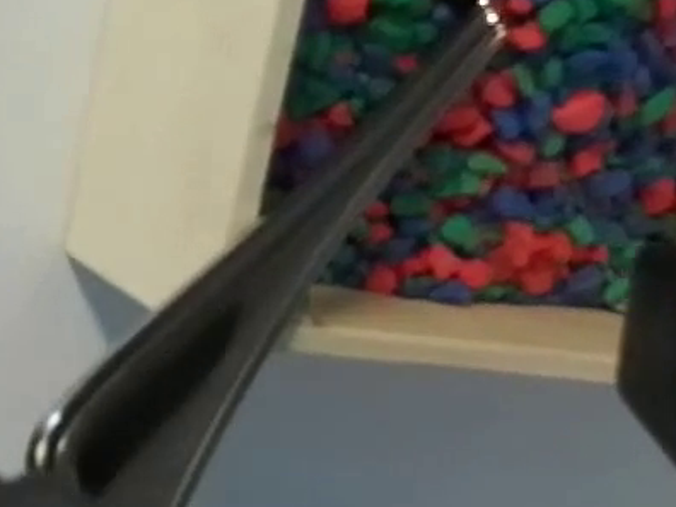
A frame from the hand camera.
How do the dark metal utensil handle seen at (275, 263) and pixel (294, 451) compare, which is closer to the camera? the dark metal utensil handle seen at (275, 263)
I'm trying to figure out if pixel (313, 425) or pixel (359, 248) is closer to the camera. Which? pixel (359, 248)
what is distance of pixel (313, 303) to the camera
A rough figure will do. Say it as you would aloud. twenty-one centimetres
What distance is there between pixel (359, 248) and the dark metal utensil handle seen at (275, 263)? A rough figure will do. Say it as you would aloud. five centimetres
